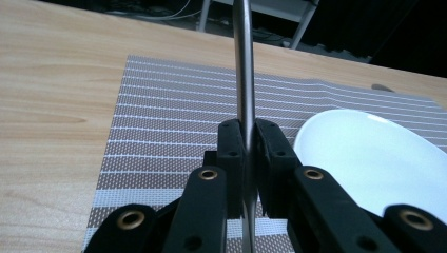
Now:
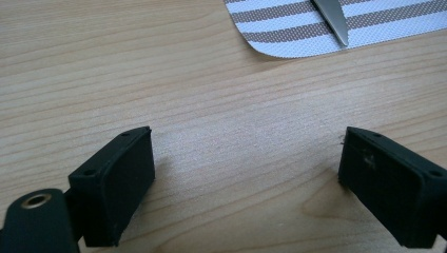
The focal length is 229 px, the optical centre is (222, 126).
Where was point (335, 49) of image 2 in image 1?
out of view
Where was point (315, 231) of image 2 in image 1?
out of view
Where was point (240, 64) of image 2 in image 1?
out of view
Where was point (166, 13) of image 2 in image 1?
out of view
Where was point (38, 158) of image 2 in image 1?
out of view
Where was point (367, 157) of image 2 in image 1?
on the gripper
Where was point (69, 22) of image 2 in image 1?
out of view
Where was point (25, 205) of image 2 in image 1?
on the gripper
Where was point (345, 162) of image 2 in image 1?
on the gripper
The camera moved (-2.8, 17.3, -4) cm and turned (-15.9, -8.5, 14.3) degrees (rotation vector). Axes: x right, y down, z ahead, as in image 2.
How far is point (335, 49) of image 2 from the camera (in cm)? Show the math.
Match in image 1: out of view, so can't triangulate
Depth by eye: about 13.7 cm
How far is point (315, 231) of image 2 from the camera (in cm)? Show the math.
Match in image 1: out of view, so can't triangulate
Depth by eye: about 9.3 cm
